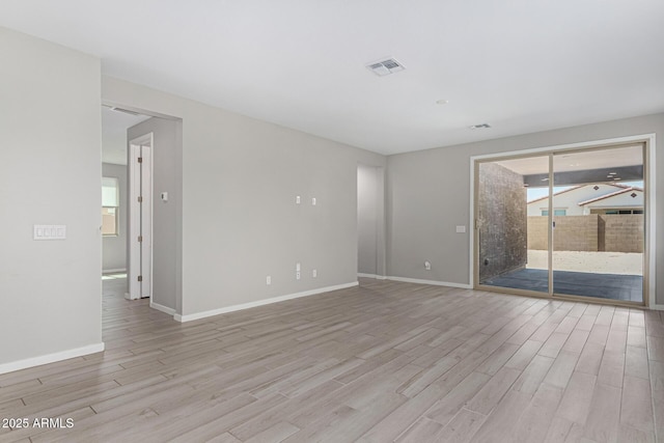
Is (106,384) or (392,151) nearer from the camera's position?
(106,384)

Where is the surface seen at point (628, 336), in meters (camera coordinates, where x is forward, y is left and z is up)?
(3.67, -3.15, -1.22)

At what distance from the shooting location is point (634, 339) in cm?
356

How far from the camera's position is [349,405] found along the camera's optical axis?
225cm

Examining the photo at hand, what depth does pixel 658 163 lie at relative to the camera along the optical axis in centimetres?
482

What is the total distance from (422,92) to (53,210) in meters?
3.86

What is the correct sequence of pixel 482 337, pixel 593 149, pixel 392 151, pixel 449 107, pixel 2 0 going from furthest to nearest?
1. pixel 392 151
2. pixel 593 149
3. pixel 449 107
4. pixel 482 337
5. pixel 2 0

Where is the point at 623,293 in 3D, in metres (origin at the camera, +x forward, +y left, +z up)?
(5.40, -4.55, -1.12)

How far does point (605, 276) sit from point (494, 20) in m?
5.46

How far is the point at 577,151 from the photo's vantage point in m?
5.43

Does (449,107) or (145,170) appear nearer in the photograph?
(449,107)

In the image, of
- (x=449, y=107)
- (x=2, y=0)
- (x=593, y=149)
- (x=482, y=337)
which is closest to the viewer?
(x=2, y=0)

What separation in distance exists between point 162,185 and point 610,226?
687cm

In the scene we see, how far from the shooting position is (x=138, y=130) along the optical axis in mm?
5344

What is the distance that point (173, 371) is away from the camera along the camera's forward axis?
9.04ft

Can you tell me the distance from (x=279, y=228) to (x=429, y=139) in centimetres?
314

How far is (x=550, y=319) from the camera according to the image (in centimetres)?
435

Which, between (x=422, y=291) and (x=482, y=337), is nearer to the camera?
(x=482, y=337)

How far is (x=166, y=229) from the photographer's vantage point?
4.70 meters

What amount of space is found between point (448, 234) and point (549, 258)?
1681 mm

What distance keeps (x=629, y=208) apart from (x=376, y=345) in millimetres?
4744

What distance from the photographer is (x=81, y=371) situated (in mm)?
2752

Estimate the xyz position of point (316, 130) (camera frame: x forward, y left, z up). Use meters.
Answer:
(5.63, 0.25, 1.49)
